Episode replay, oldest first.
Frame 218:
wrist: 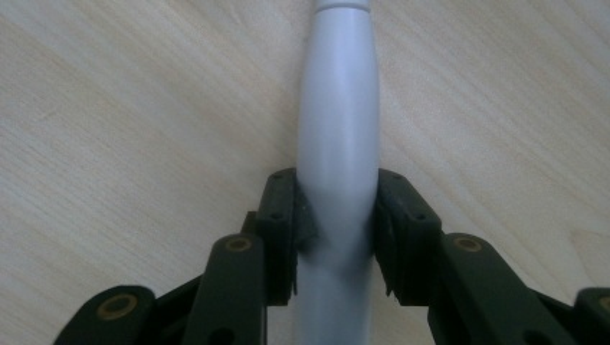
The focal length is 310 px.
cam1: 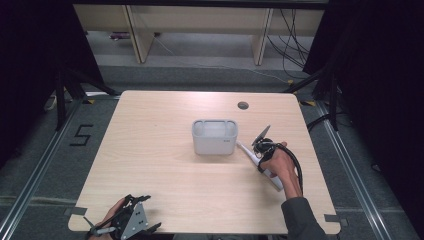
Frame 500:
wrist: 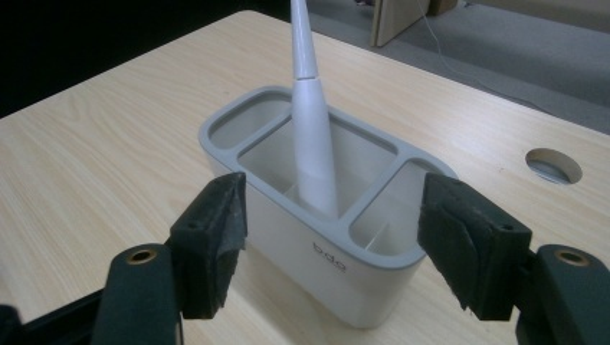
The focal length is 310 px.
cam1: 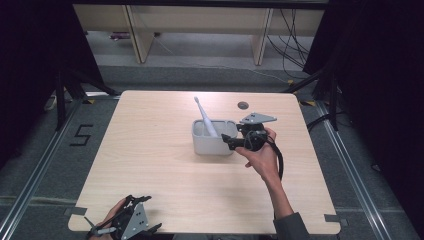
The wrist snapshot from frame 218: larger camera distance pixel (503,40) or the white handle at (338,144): pixel (503,40)
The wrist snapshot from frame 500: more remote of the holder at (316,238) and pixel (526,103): pixel (526,103)
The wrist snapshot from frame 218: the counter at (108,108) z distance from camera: 10.9 centimetres
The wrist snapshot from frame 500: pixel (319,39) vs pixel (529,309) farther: pixel (319,39)
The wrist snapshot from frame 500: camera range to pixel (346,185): 22.1 centimetres
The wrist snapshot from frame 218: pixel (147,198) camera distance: 11.5 centimetres
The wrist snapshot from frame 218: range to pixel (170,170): 11.3 centimetres
